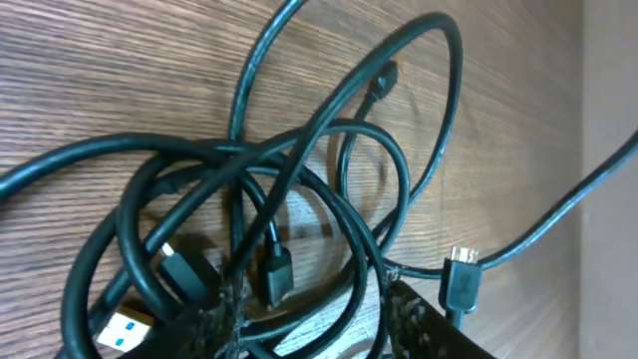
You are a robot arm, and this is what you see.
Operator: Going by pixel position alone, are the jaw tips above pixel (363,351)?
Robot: Yes
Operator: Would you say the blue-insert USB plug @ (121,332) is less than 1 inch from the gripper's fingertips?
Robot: No
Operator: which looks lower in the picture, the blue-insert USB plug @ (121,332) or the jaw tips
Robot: The blue-insert USB plug @ (121,332)
